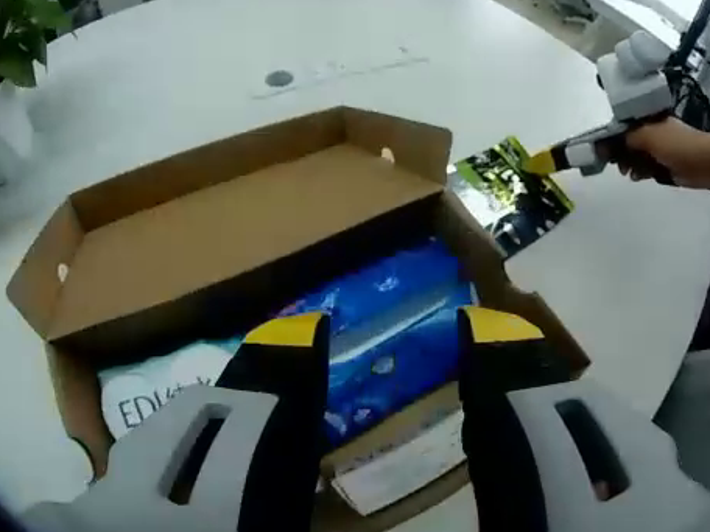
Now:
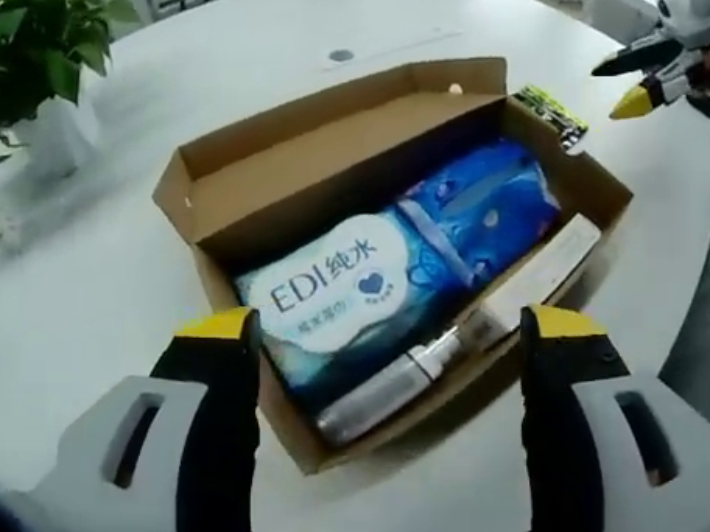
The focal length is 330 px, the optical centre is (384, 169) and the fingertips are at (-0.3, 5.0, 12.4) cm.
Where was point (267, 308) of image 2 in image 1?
[116, 419]
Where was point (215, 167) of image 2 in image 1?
[114, 216]
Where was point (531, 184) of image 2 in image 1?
[443, 331]
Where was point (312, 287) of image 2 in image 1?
[151, 411]
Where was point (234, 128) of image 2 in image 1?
[135, 175]
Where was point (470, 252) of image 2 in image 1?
[351, 401]
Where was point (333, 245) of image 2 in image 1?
[180, 370]
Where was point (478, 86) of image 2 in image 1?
[413, 163]
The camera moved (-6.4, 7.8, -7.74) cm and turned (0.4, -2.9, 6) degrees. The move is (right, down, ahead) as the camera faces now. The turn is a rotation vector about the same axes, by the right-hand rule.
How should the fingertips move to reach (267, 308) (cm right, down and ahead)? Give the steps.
Same point in image 1: (116, 419)
Lens distortion: too large to triangulate
Estimated depth ≈ 18.4 cm
Right of the camera ≈ -7.4 cm
Down from the camera ≈ 8.8 cm
From the fingertips = (right, down, depth) − fingertips = (-7.4, 8.8, 18.4) − (-0.3, 5.0, 12.4) = (-7.1, 3.8, 6.0) cm
Between the fingers? no
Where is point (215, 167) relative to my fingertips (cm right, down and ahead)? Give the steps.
Same point in image 1: (114, 216)
Lens distortion: too large to triangulate
Estimated depth ≈ 31.5 cm
Right of the camera ≈ -17.8 cm
Down from the camera ≈ -0.2 cm
From the fingertips = (right, down, depth) − fingertips = (-17.8, -0.2, 31.5) − (-0.3, 5.0, 12.4) = (-17.5, -5.2, 19.1) cm
Between the fingers? no
